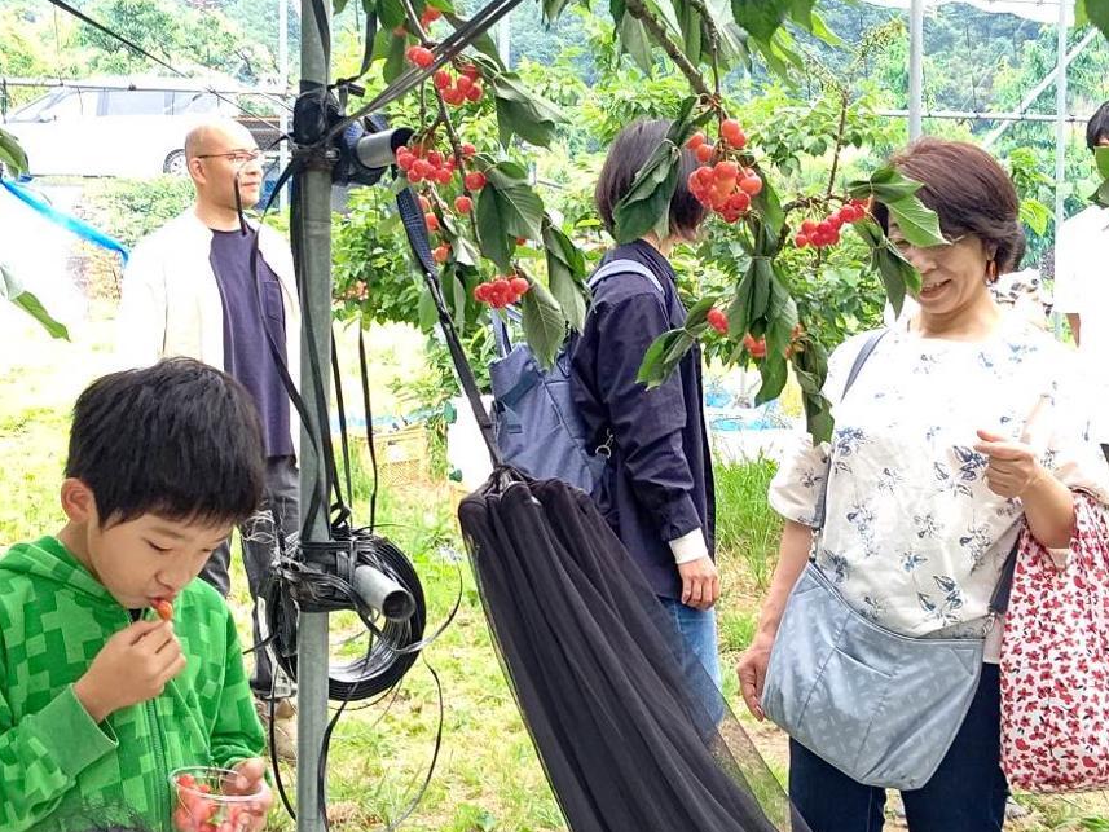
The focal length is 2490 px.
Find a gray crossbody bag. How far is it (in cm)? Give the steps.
Location: (872, 672)
Endpoints: (862, 346), (893, 786)
Size in pixels = sqrt((893 - 862)**2 + (786 - 346)**2) = 441 px
True size ~ 77.1 cm
Depth = focal length * true size / size in pixels = 2490 * 77.1 / 441 = 435.3 cm
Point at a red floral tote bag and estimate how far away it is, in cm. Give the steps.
Location: (1072, 667)
Endpoints: (1069, 791), (1077, 493)
Size in pixels = sqrt((1077 - 1069)**2 + (791 - 493)**2) = 298 px
True size ~ 50.7 cm
Depth = focal length * true size / size in pixels = 2490 * 50.7 / 298 = 423.6 cm
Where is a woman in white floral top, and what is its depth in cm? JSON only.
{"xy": [934, 545], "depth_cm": 435.5}
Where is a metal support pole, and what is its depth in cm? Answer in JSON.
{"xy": [316, 418], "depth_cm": 377.4}
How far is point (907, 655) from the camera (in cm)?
435.5
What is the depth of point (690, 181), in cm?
361.6
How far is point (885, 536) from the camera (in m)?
4.39
